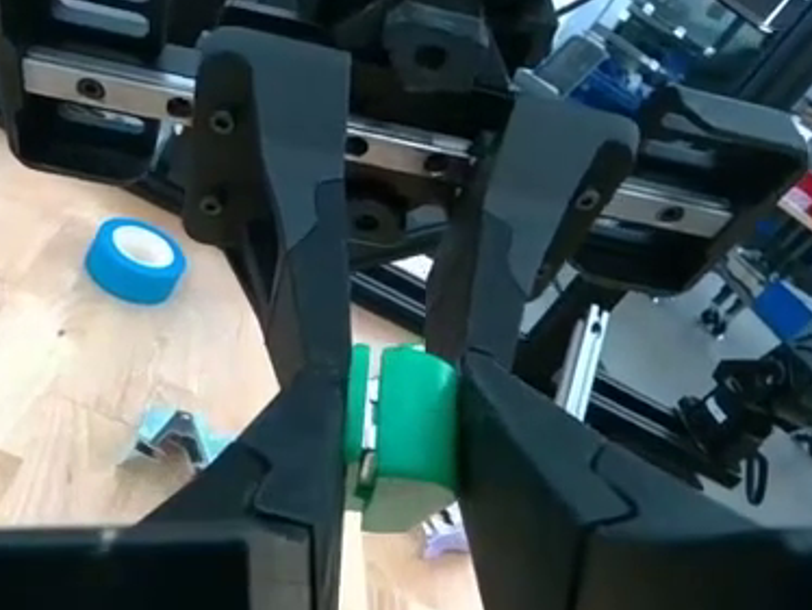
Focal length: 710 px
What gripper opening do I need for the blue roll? approx. 5.8 cm
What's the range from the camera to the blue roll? approx. 45.1 cm
